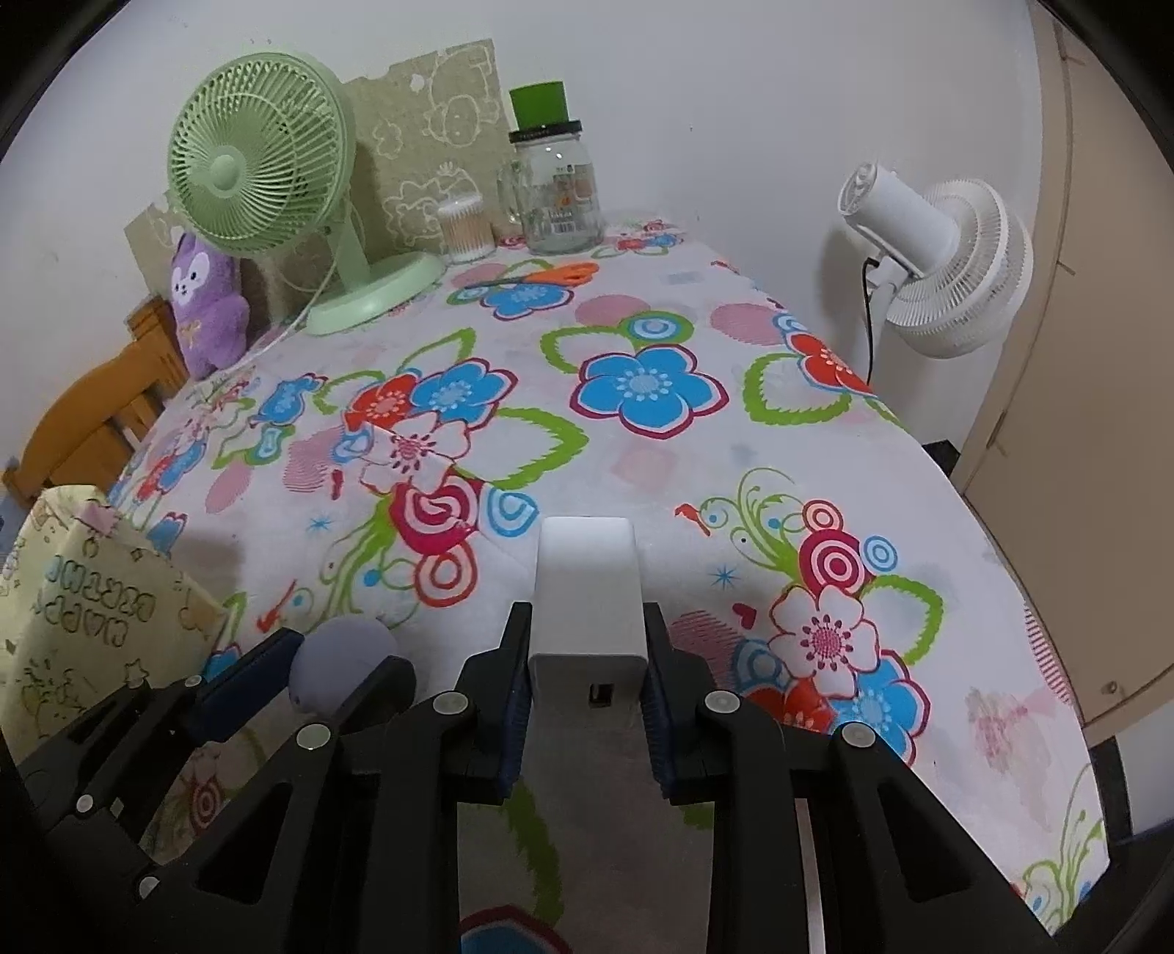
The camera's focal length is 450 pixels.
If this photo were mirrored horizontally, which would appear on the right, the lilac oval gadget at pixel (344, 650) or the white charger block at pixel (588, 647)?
The lilac oval gadget.
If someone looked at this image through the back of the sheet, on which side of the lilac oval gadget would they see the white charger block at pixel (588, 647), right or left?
Left.
